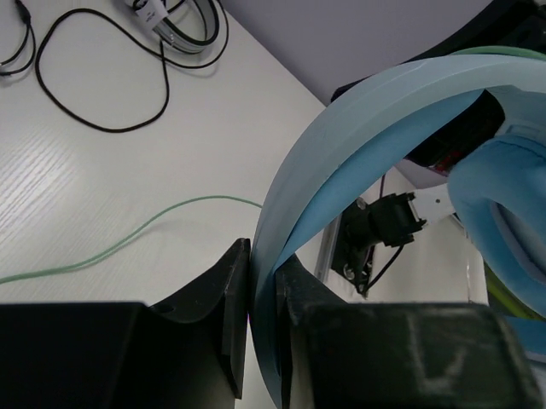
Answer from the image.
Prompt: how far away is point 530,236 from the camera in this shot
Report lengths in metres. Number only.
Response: 0.160

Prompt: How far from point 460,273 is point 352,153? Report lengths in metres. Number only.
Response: 0.947

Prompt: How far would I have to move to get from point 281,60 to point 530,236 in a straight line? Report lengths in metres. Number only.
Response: 0.681

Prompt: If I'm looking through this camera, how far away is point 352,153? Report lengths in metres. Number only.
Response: 0.110

